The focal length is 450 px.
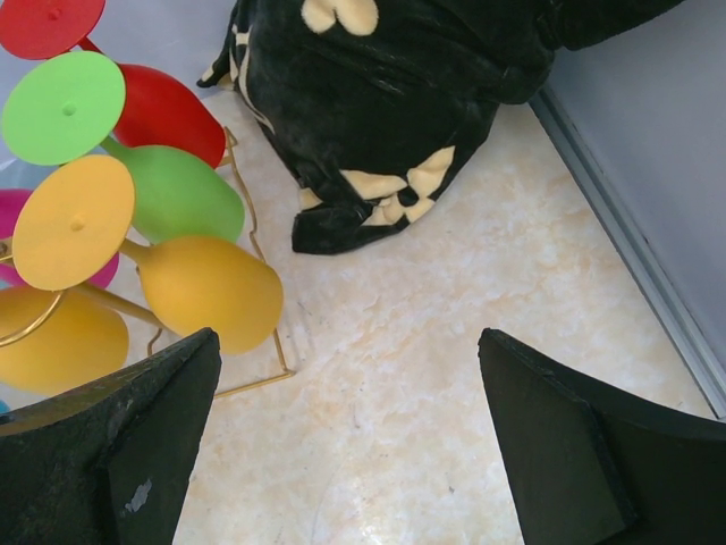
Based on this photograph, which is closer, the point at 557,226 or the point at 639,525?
the point at 639,525

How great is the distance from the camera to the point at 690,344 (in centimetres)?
47.9

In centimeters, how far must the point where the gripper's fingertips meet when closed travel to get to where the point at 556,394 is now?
7.1

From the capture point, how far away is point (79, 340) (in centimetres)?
32.5

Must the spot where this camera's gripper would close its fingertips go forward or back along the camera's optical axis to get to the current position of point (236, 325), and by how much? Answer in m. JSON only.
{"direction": "forward", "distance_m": 0.170}

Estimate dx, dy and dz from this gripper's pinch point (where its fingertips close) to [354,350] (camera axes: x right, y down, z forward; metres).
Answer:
(-0.006, 0.067, 0.376)

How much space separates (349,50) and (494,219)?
10.51 inches

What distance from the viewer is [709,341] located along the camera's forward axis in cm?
48.0

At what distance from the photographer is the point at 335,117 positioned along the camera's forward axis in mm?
463

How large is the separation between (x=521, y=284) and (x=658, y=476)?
0.483 m

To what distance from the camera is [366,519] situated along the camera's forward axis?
469mm

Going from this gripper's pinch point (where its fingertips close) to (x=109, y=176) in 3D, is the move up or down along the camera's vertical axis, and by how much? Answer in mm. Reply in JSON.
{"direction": "up", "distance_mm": 71}

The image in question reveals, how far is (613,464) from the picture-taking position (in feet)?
0.242

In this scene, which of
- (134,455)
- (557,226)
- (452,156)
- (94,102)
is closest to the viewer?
(134,455)

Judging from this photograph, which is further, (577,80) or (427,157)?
(577,80)

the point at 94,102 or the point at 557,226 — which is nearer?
the point at 94,102

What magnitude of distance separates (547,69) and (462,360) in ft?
1.008

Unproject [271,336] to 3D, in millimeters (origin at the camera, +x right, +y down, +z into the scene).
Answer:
(-111, 74, 543)

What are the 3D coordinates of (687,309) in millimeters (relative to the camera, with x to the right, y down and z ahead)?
(367, 38, 497)

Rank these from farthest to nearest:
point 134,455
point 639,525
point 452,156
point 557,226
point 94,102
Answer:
point 557,226 > point 452,156 > point 94,102 > point 134,455 > point 639,525

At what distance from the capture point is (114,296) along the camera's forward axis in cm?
31.7

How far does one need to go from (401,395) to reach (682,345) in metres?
0.312

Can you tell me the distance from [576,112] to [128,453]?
25.13 inches

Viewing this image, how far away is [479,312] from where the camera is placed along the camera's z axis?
51.9 centimetres

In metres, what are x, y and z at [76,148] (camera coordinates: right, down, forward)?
(-0.155, -0.069, 0.238)

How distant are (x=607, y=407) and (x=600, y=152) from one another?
573mm

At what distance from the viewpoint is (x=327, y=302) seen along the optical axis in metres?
0.547
